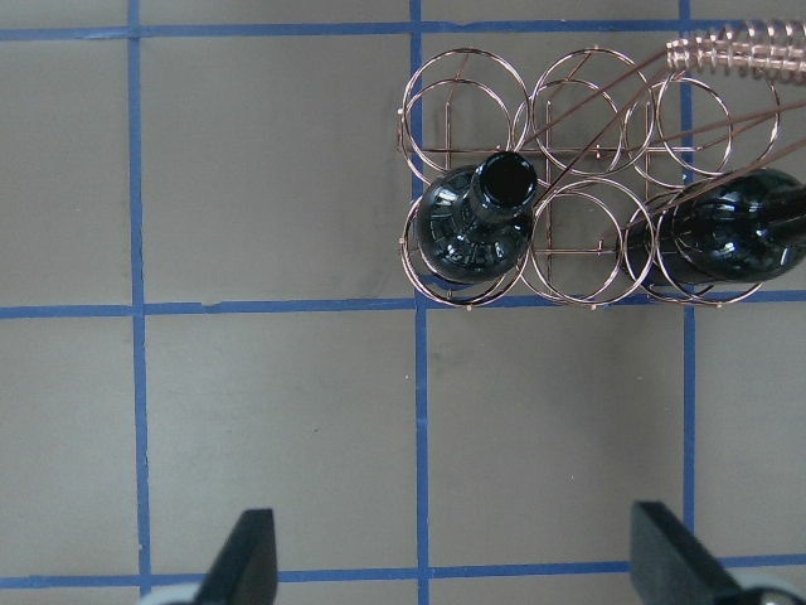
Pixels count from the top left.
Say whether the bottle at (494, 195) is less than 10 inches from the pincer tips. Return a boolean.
True
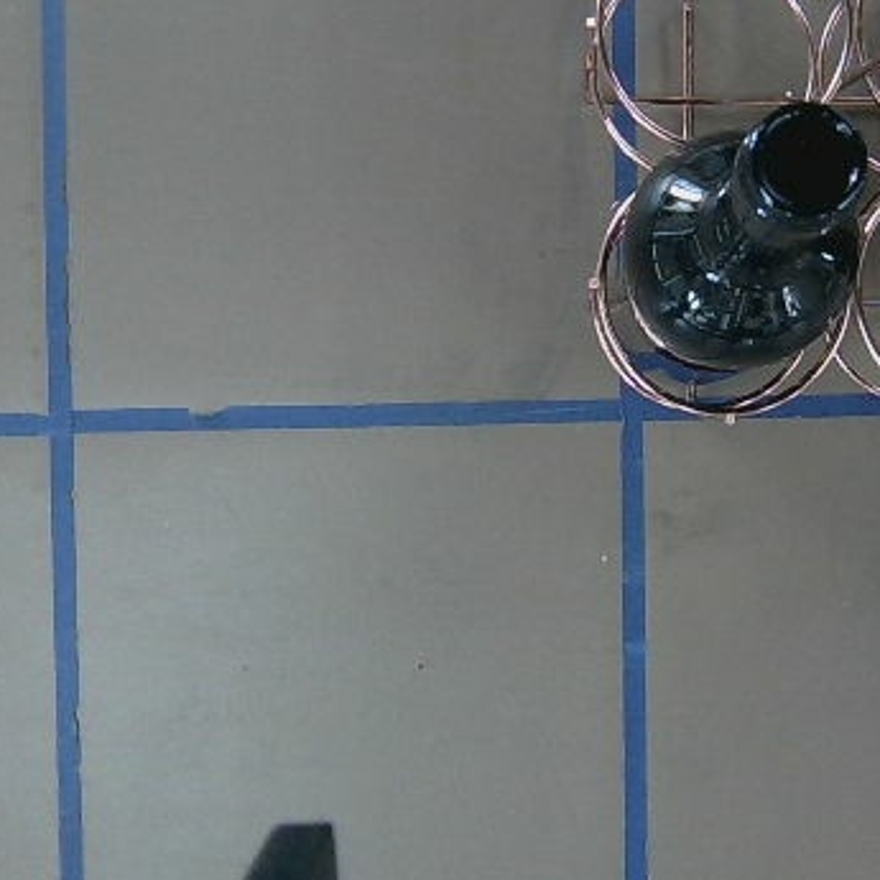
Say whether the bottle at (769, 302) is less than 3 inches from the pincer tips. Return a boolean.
False
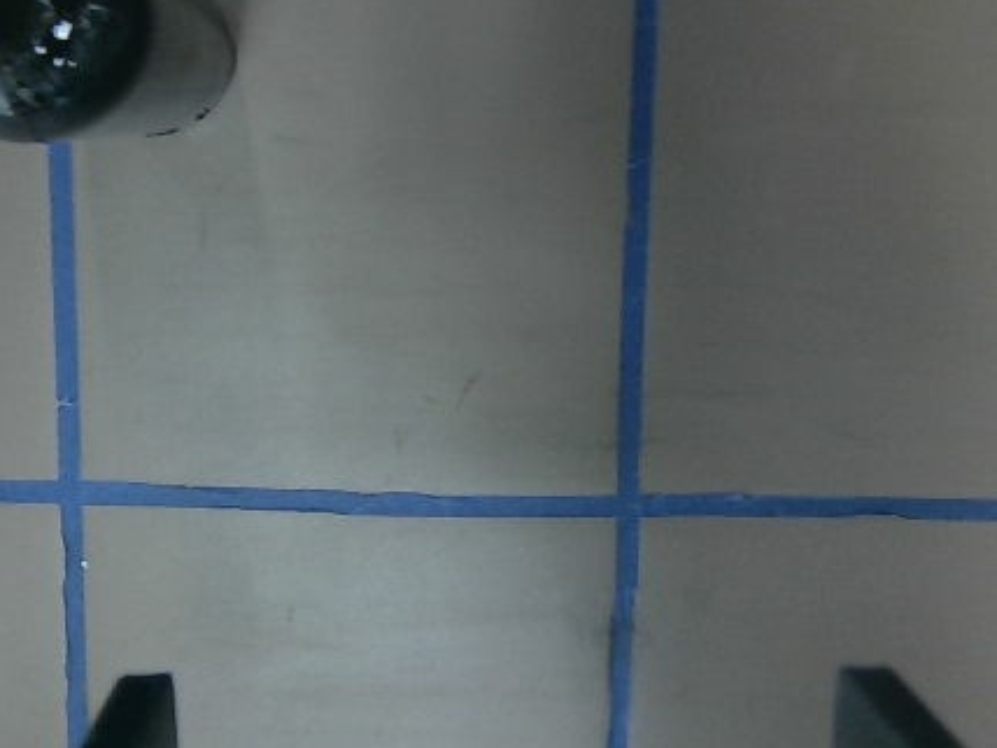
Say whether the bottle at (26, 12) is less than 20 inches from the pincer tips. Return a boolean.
True
